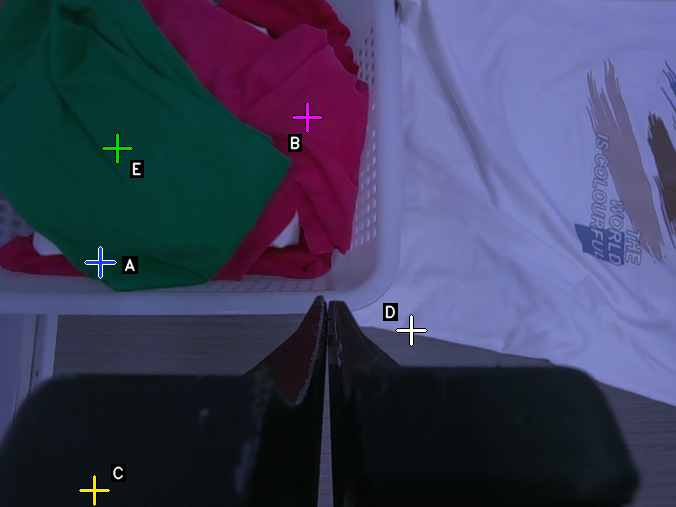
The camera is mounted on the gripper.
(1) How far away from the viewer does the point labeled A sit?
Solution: Maybe 30.9 cm.
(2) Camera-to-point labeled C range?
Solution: About 2.9 cm from the camera.
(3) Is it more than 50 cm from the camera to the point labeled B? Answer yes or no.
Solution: no
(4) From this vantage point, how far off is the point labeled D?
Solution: Around 36.3 cm.
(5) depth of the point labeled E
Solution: The point labeled E sits about 27.9 cm away.
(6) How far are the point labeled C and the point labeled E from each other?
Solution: It comes to 29.7 cm.
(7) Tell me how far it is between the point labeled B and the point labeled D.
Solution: Straight line: 19.6 cm.
